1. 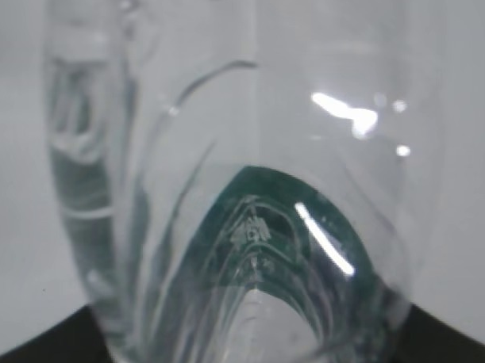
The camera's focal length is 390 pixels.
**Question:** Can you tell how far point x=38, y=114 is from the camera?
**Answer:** 8.6 in.

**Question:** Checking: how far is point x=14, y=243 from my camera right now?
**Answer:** 8.5 in.

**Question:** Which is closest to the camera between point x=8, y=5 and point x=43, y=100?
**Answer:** Point x=8, y=5.

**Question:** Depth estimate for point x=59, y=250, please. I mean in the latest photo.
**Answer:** 10.1 in.

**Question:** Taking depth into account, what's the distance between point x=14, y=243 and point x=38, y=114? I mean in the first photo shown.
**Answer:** 2.9 in.

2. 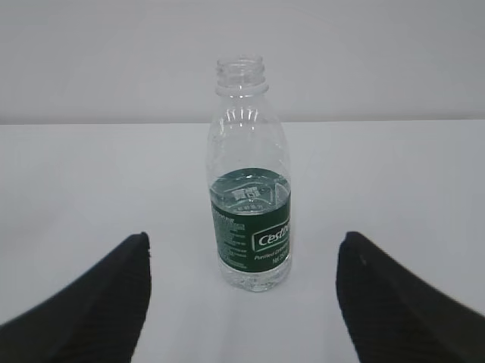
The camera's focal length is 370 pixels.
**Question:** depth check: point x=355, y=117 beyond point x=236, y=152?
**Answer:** Yes.

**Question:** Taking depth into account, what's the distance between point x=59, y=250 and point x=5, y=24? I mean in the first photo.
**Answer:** 5.4 in.

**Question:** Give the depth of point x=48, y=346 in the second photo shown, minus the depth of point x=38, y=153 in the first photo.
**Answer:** -6.3 in.

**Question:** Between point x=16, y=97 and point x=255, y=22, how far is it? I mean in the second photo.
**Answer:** 14.7 in.

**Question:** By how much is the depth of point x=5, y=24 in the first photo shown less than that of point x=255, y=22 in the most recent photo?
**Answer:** 10.6 in.

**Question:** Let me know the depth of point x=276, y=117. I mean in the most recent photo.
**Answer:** 20.8 in.

